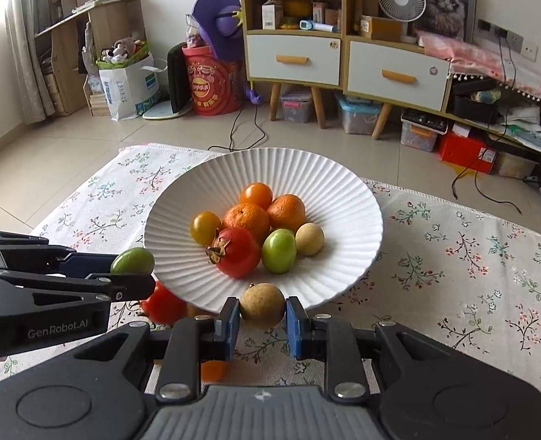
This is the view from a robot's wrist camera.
the red tomato at (162, 303) distance from lens: 21.0 cm
camera depth of the point at (416, 50): 80.1 cm
distance camera to the tiled floor at (45, 151): 131.0 cm
orange fruit position in the image: (213, 370)
line length the point at (380, 2) to the point at (279, 227): 106.6 cm
brown fruit (x, y): (261, 304)
